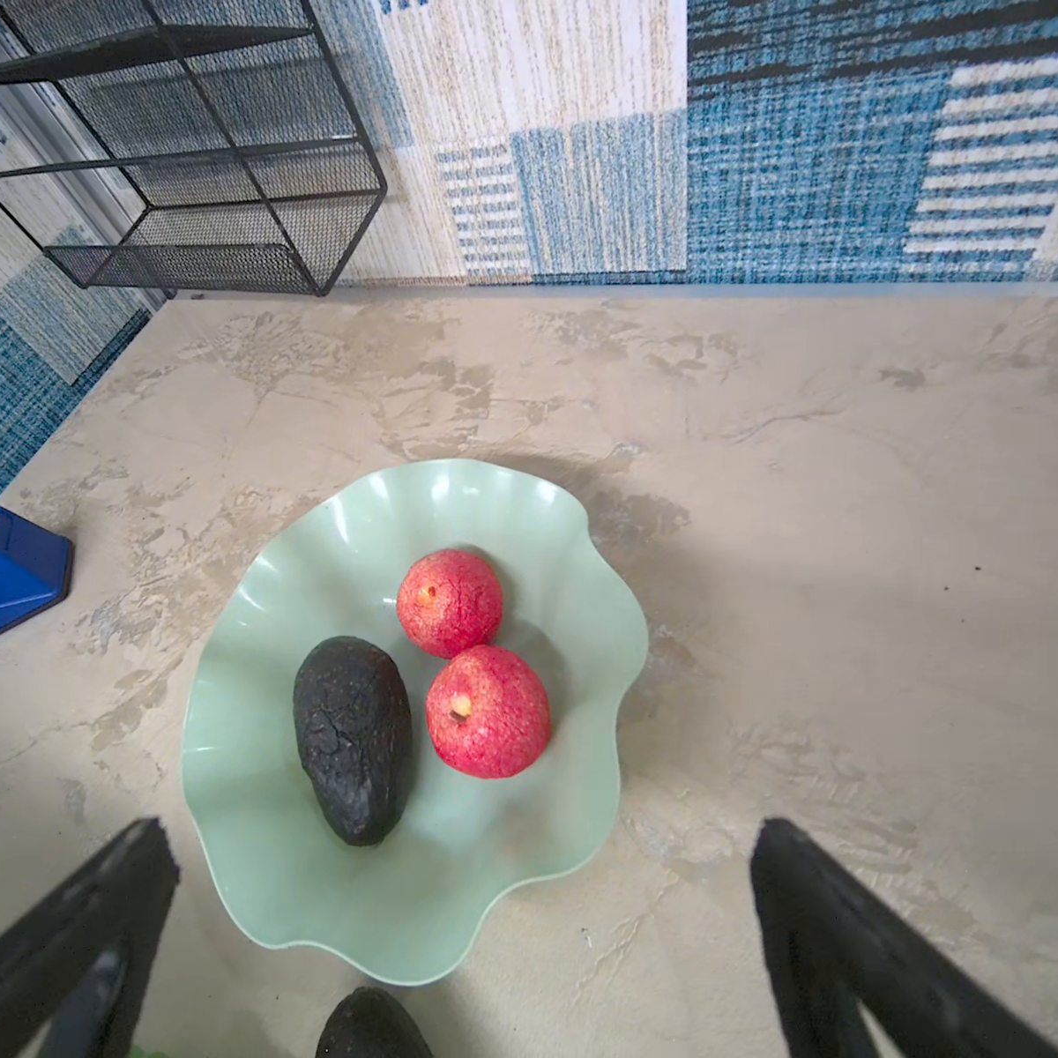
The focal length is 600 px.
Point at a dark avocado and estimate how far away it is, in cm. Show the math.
Location: (350, 692)
Opposite edges: (297, 747), (412, 733)
Apparent span = √((412 - 297)² + (747 - 733)²) = 116 px
Physical span ≈ 5.4 cm
Depth = focal length · physical span / apparent span = 600 · 5.4 / 116 = 27.9 cm
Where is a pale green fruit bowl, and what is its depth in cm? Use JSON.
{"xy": [391, 905], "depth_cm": 24.2}
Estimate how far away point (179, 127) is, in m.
0.564
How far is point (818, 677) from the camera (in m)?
0.280
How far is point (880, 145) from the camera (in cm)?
36.8
